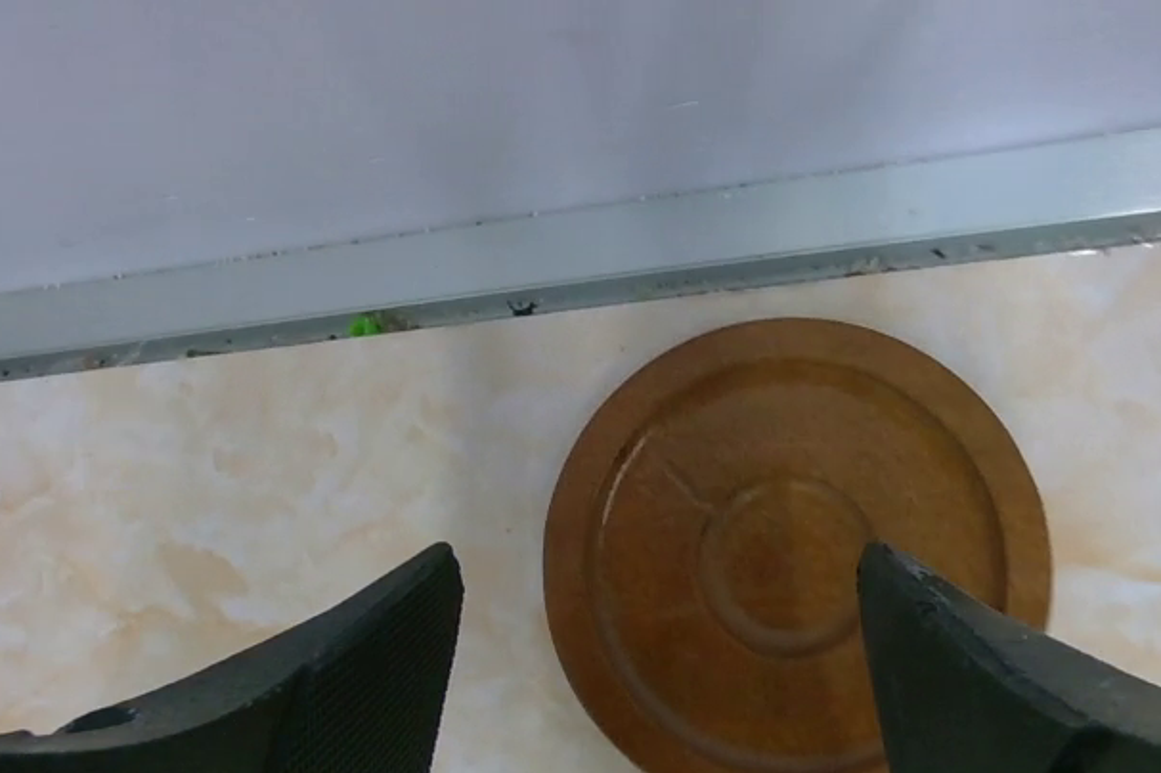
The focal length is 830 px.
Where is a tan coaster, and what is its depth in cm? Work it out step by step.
Pixel: (794, 441)
Opposite edges: (621, 748), (946, 371)
Size in pixels = √((946 − 621)² + (748 − 371)²) = 498 px
Physical size ≈ 11.1 cm
Distance from the camera = focal length × physical size / size in pixels = 830 × 11.1 / 498 = 18.5 cm
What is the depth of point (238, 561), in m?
0.215
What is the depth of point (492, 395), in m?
0.207
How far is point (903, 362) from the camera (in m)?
0.184
